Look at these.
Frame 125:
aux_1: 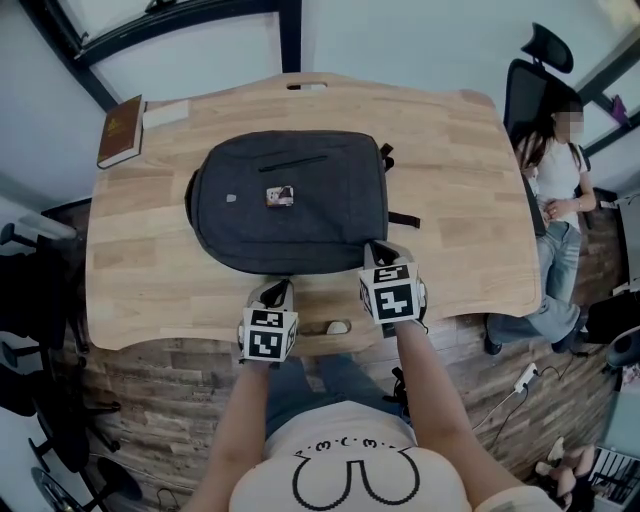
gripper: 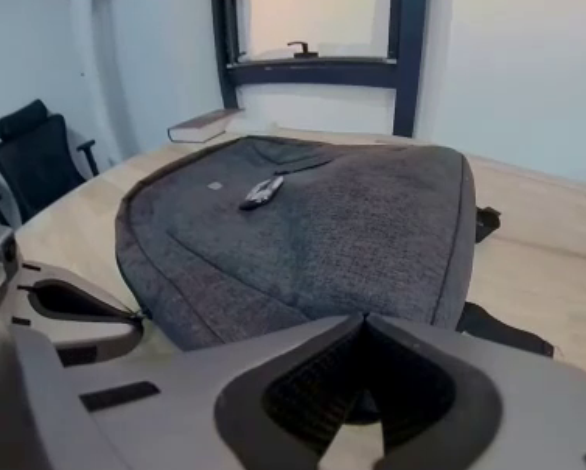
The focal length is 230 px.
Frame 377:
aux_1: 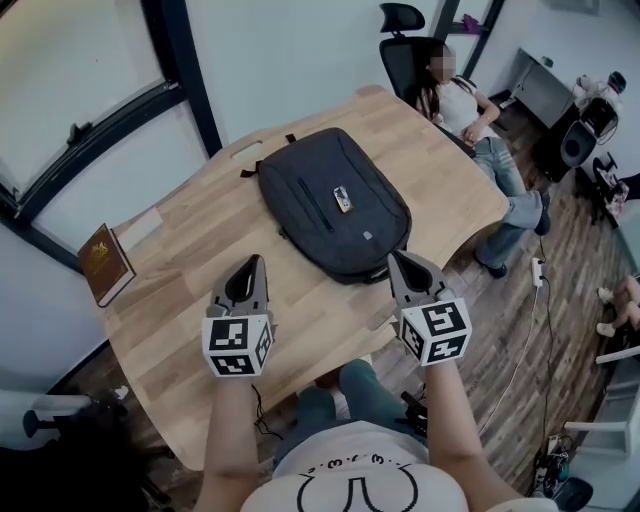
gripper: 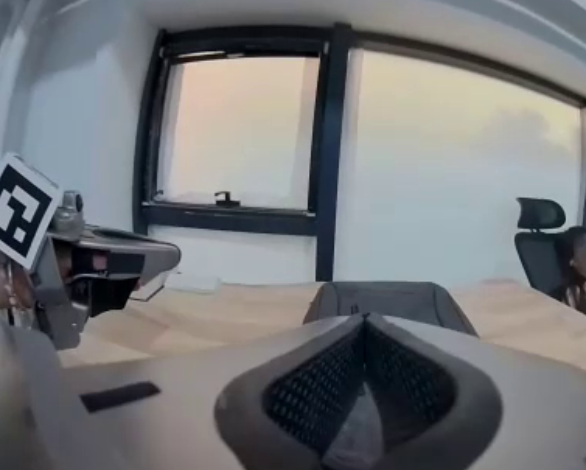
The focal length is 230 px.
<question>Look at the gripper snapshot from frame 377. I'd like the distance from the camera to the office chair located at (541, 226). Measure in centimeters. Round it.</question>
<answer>71 centimeters</answer>
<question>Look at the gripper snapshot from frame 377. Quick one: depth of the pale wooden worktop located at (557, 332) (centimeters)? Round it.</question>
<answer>32 centimeters</answer>
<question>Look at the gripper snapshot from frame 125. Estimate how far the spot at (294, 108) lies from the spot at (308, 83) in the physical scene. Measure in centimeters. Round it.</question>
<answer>15 centimeters</answer>
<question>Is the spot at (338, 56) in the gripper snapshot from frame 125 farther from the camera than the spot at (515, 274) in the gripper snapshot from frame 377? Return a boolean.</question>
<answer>false</answer>
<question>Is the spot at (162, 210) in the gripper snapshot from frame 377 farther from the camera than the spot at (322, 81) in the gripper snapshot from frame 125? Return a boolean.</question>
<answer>true</answer>
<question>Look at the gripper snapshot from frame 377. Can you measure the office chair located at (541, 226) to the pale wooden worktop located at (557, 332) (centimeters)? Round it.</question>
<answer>74 centimeters</answer>
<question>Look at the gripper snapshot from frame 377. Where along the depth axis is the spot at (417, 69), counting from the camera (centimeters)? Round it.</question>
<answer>81 centimeters</answer>
